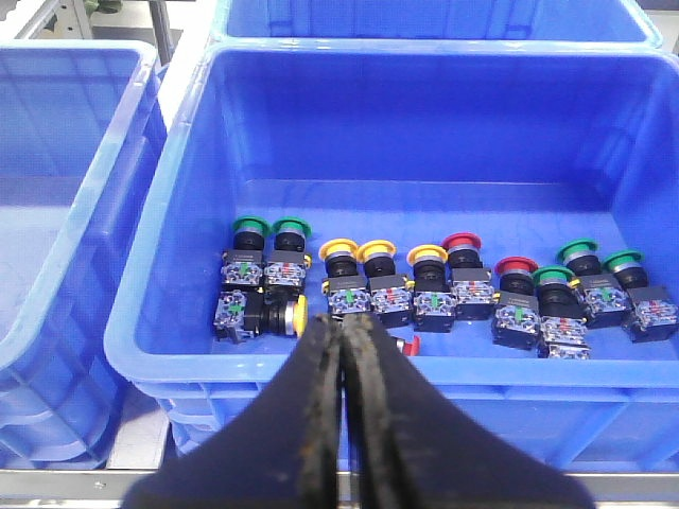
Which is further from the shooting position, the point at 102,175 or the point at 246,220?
the point at 246,220

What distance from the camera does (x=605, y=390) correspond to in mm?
277

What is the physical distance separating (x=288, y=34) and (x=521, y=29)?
0.34 metres

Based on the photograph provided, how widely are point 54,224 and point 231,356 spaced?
1.171 feet

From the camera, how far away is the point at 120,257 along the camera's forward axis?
1.196 feet

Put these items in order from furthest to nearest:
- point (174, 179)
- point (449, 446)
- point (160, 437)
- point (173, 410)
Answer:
1. point (160, 437)
2. point (174, 179)
3. point (173, 410)
4. point (449, 446)

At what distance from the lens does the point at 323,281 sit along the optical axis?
0.47 meters

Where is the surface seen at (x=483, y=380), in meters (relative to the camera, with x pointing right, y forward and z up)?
(0.071, 0.260, -0.074)

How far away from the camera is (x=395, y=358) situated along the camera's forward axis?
0.09 meters

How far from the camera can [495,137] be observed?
1.758ft

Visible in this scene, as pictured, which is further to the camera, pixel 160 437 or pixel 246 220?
pixel 246 220

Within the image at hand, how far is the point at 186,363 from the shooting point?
264 millimetres

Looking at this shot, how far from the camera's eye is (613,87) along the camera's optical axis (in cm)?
49.1

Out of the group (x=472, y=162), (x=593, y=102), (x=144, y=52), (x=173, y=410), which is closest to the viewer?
(x=173, y=410)

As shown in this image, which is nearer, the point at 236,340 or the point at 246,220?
the point at 236,340

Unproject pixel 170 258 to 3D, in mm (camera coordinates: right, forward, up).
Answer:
(-110, 338, -18)

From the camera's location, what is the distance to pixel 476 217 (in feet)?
1.80

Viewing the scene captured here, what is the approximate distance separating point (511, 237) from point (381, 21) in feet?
1.30

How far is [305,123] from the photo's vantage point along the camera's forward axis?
1.717ft

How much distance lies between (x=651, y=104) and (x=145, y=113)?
0.45 meters

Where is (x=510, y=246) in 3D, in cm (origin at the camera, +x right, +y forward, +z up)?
(17.1, 52.4, -1.6)

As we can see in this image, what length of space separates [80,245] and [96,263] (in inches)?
1.31

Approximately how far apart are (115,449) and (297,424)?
1.196 ft
